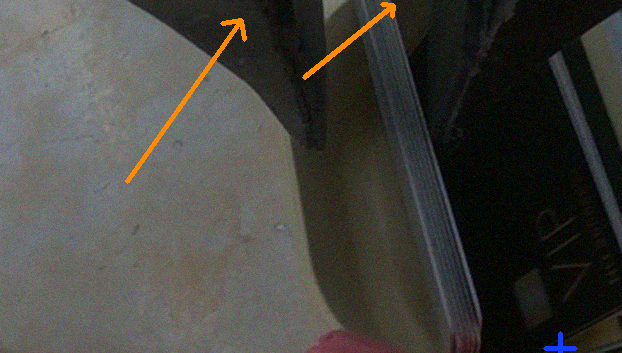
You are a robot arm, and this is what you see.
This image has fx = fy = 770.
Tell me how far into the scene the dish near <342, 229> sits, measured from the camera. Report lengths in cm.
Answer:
approximately 17.4 cm
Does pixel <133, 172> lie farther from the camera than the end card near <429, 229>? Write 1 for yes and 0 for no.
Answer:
1
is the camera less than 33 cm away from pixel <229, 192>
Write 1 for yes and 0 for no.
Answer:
1
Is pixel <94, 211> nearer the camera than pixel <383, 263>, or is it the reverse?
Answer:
pixel <383, 263>
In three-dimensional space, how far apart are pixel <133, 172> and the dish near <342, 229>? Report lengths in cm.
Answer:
approximately 9.0 cm
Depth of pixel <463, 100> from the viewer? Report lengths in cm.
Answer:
approximately 11.5 cm
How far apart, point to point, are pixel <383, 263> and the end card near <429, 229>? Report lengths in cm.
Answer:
approximately 3.4 cm
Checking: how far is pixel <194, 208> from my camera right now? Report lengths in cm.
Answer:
approximately 22.7 cm
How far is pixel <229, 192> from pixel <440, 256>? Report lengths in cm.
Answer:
approximately 10.0 cm
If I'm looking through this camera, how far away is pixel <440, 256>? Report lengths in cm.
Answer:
approximately 13.8 cm
